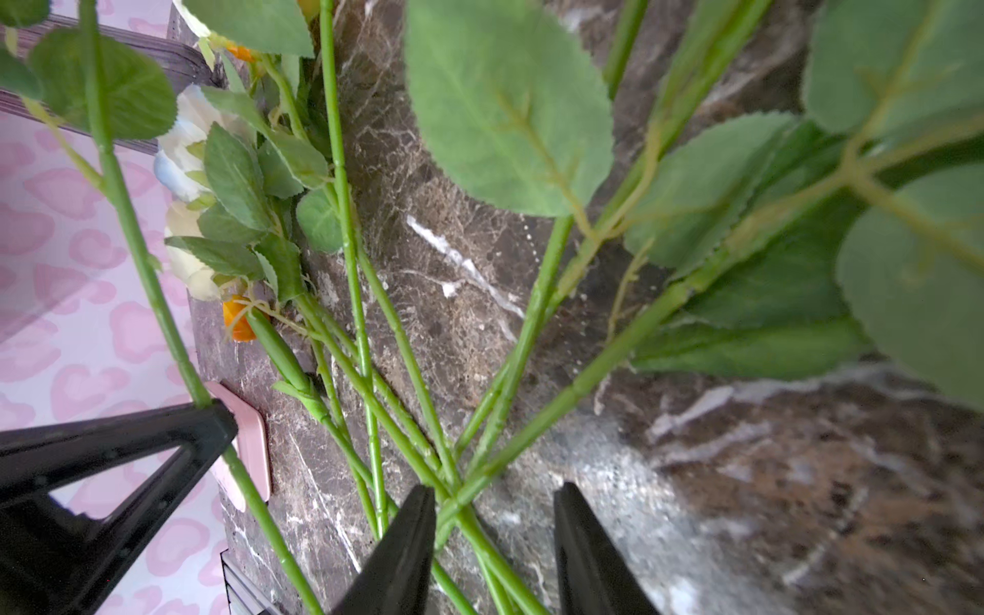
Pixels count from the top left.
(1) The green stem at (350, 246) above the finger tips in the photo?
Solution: yep
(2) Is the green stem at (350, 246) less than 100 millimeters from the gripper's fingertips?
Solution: nope
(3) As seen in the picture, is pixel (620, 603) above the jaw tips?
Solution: nope
